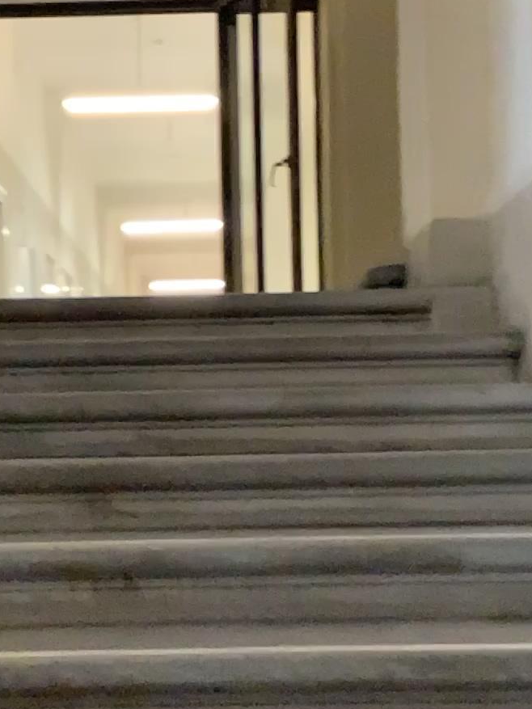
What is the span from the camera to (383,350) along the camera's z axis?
332 cm

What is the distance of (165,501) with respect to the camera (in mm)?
2563

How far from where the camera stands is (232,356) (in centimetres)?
327

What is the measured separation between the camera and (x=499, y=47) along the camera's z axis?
3398 mm

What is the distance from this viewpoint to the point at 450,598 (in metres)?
2.25

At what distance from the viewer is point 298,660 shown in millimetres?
2050

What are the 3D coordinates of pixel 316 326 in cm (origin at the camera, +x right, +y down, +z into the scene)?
(14, -7, 351)

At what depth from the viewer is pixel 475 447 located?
2759 millimetres

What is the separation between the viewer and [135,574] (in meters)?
2.33

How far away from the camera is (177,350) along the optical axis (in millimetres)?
3308
